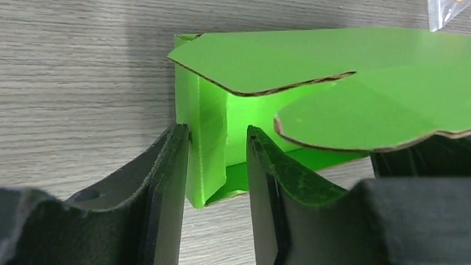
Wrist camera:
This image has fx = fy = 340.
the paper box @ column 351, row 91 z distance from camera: 8 cm
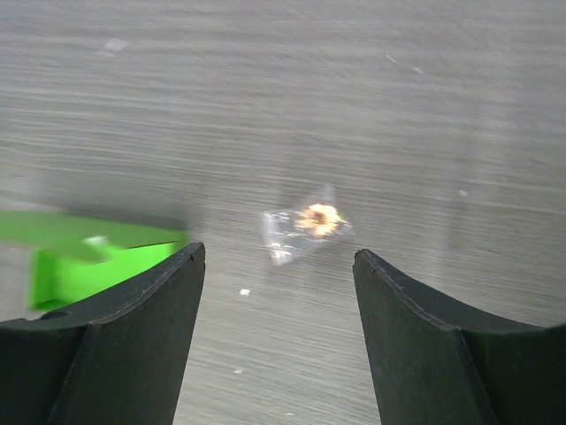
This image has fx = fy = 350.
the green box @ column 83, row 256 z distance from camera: 17 cm
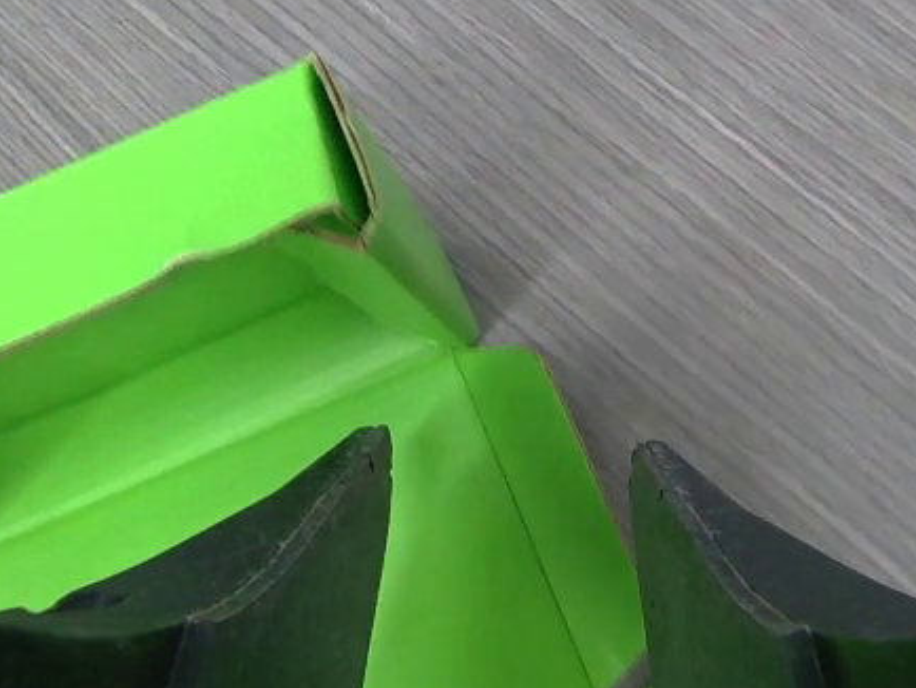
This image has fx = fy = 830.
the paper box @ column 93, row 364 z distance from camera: 17 cm
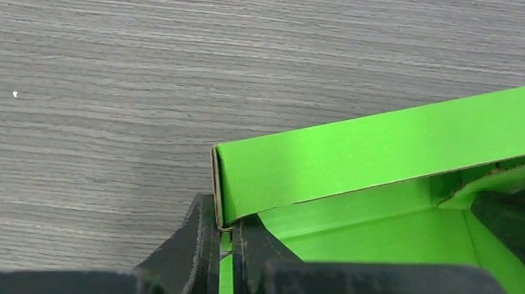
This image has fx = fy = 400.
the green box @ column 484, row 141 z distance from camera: 11 cm
